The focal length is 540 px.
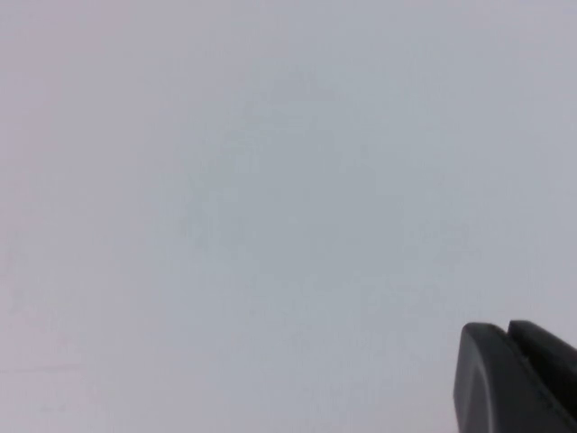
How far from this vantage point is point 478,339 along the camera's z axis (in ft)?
0.333

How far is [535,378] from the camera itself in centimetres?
8.7

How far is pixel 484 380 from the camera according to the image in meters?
0.089

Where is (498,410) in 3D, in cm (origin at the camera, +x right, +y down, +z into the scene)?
(3.0, 2.7, 7.8)

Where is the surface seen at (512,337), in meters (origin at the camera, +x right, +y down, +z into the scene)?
(0.042, 0.021, 0.103)

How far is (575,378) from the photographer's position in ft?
0.284

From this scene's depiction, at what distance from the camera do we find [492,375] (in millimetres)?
88

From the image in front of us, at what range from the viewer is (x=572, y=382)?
0.283 ft

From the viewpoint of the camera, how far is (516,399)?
8.1cm

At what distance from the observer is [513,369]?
0.089 m

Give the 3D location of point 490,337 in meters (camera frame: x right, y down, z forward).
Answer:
(0.038, 0.021, 0.101)

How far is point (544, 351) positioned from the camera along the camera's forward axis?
9.5 cm
